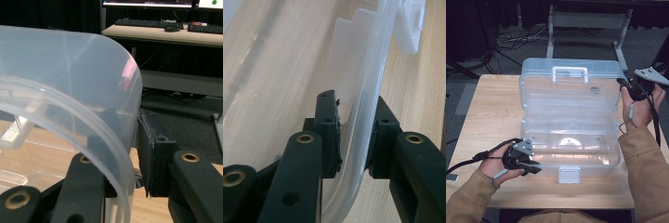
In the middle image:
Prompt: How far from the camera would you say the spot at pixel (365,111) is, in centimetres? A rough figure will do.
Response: 9 cm

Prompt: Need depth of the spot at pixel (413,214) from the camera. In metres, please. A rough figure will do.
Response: 0.07 m

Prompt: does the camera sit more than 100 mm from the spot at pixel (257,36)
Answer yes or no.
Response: yes

